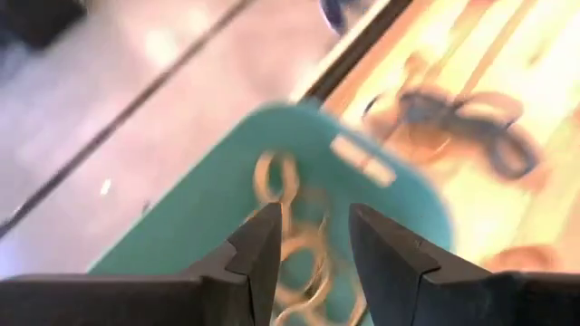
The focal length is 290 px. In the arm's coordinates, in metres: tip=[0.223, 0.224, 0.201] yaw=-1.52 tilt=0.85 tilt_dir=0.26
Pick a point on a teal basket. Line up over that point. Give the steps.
Teal basket: at (204, 208)
Going straight down, the gripper lands at: (350, 277)
Offset right in the picture ≈ -0.125 m
Offset up in the picture ≈ 0.055 m
Picture right, in the arm's axes = (cos(yaw), sin(yaw)) = (cos(-1.52), sin(-1.52)) = (0.051, -0.999)
Picture up, in the arm's axes = (-sin(yaw), cos(yaw)) = (0.999, 0.051)
Move = offset right * picture right + offset up * picture up = -0.125 * (0.051, -0.999) + 0.055 * (0.999, 0.051) = (0.049, 0.128) m
New position = tip + move = (0.223, 0.224) + (0.049, 0.128) = (0.272, 0.352) m
Distance to move = sqrt(0.049^2 + 0.128^2) = 0.137 m
Lined up before moving (within 0.02 m)? 0.137 >= 0.02, so no
